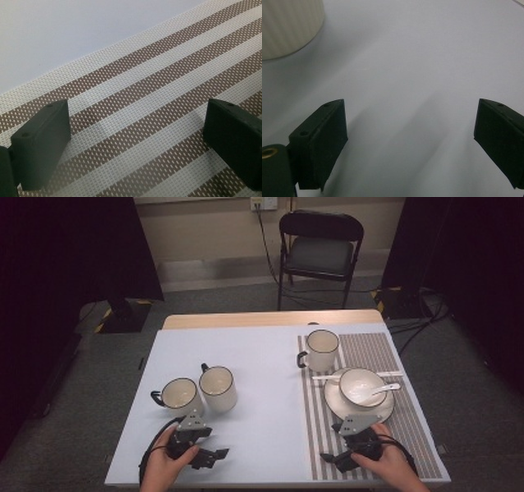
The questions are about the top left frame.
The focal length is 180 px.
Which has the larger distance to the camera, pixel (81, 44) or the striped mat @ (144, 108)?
pixel (81, 44)
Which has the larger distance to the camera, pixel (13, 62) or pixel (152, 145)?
pixel (13, 62)
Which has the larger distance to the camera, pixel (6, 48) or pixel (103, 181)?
pixel (6, 48)
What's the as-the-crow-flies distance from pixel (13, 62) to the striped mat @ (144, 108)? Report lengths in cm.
10.0
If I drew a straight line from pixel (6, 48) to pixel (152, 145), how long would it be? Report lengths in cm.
12.9
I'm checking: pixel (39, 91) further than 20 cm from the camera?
No.
